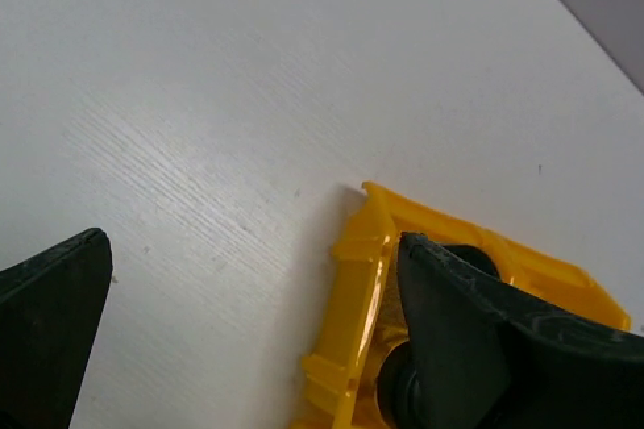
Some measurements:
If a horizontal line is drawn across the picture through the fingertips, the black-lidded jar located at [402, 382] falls below it.
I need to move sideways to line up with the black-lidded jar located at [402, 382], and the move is 8.3 cm right.
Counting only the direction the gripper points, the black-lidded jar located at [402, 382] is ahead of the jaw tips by 2.0 cm.
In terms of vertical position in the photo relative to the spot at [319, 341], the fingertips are further up.
